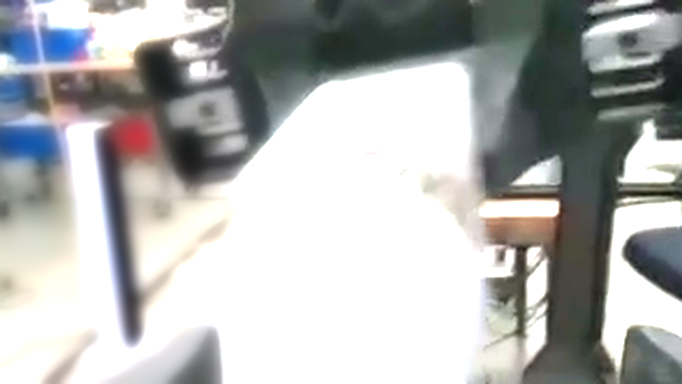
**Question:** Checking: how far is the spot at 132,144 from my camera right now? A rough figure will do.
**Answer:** 16 feet

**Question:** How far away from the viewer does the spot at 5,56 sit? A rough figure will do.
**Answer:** 16 feet

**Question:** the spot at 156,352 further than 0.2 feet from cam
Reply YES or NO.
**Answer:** YES

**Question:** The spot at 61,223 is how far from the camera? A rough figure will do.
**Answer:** 16 feet

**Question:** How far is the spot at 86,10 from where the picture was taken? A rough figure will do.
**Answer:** 16 feet

